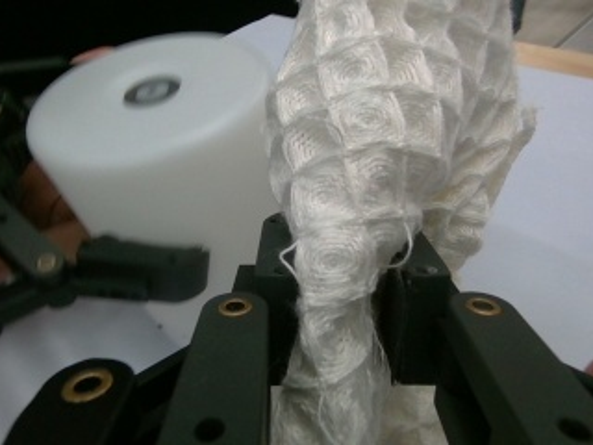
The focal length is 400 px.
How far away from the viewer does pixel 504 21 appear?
0.083 m

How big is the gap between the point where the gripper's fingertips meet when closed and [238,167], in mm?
46

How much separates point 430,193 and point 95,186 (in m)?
0.098

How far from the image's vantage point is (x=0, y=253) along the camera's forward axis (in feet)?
0.425

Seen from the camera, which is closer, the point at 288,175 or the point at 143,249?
the point at 288,175

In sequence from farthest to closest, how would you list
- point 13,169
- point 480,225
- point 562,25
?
point 562,25 > point 13,169 > point 480,225

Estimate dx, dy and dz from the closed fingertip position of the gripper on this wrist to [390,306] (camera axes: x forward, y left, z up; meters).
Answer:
(-0.031, -0.008, -0.011)

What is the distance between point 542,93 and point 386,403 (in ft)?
1.105

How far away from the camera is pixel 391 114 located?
71 mm

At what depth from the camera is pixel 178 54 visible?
0.525 feet

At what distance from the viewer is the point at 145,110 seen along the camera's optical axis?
13.5 cm

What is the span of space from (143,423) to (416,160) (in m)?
0.062

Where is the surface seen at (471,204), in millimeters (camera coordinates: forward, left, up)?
(97, -43, 4)

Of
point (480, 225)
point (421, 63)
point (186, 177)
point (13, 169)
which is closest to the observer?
point (421, 63)

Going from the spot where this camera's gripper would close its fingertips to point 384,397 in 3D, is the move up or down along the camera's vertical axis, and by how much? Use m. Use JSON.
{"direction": "down", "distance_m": 0.032}

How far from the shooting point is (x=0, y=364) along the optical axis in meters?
0.224

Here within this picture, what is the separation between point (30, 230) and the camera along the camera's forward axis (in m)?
0.127

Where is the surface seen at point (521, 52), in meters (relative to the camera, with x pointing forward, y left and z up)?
(0.412, -0.234, 0.177)

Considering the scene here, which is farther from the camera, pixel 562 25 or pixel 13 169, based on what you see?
pixel 562 25

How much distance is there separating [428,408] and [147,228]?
0.099m

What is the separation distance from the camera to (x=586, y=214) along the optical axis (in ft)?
0.765

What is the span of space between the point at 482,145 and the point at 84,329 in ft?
0.755

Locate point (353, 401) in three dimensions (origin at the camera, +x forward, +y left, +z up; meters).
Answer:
(0.075, -0.011, -0.033)

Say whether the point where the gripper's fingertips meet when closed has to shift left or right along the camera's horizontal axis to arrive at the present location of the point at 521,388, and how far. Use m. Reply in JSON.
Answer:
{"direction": "right", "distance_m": 0.019}

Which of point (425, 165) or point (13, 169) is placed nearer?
point (425, 165)

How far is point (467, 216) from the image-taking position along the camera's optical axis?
9.8 centimetres

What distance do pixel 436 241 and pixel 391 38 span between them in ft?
0.168
